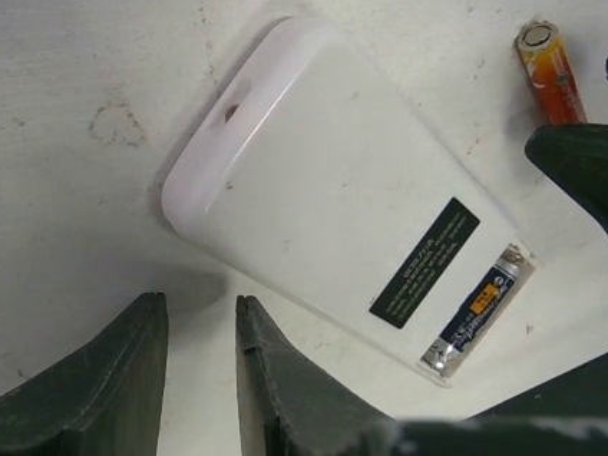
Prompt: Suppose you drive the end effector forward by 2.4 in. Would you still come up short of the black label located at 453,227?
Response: nope

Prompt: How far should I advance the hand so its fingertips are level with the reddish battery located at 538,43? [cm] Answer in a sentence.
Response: In the pointing direction, the distance still to close between the jaws and the reddish battery located at 538,43 is 6.8 cm.

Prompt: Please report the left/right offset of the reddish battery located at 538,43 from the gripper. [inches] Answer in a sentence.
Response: The sideways correction needed to align the end effector with the reddish battery located at 538,43 is 3.6 in to the right.

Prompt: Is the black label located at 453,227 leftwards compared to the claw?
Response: nope

